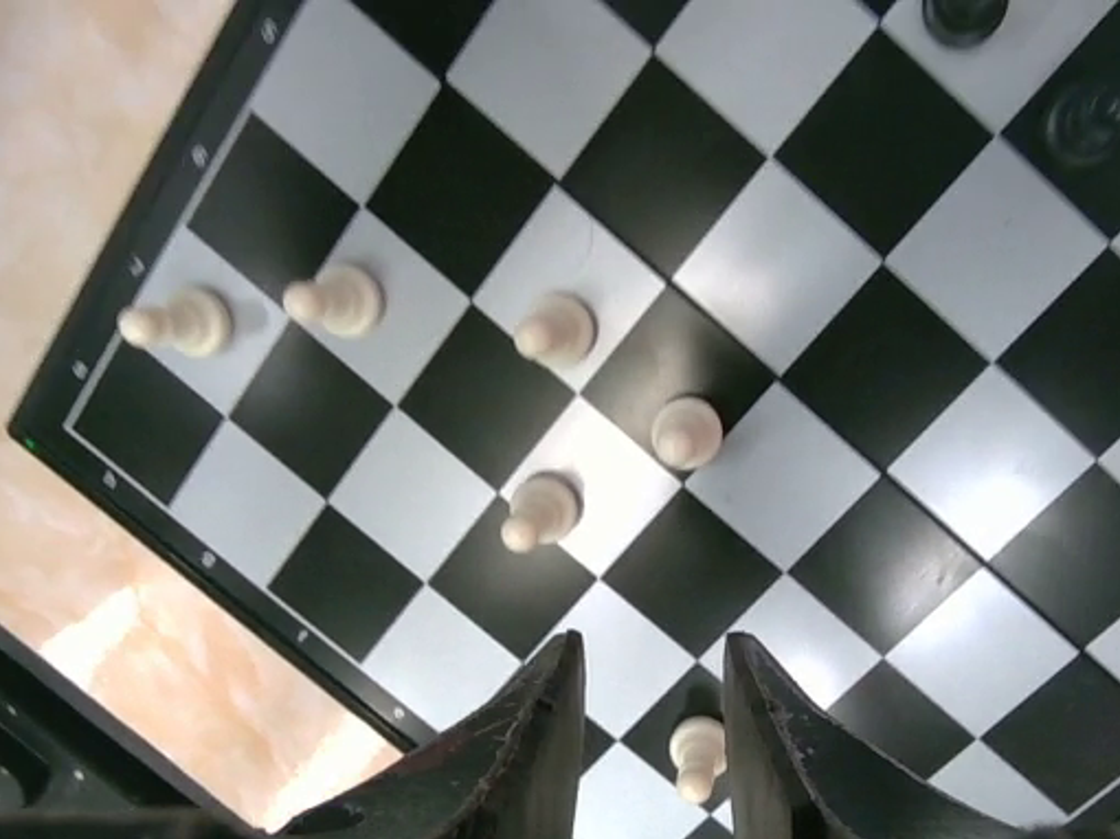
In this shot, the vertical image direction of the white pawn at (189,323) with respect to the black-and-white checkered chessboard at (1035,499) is up.
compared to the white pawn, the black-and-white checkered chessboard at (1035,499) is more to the right in this shot.
